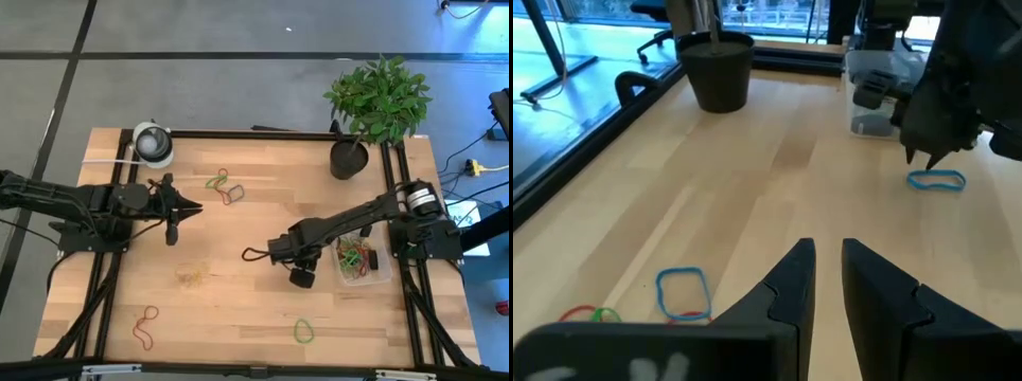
between the spot at pixel 934,186 and the spot at pixel 570,118 which is further from camera
The spot at pixel 570,118 is further.

between the spot at pixel 551,90 and the spot at pixel 759,120 which is further from camera
The spot at pixel 551,90 is further.

between the spot at pixel 898,120 and the spot at pixel 517,134 which is further from camera
The spot at pixel 517,134 is further.

the depth at the spot at pixel 1008,139?
It's about 309 mm away.

how far away is the spot at pixel 934,186 from the spot at pixel 517,134
My estimate is 2553 mm.

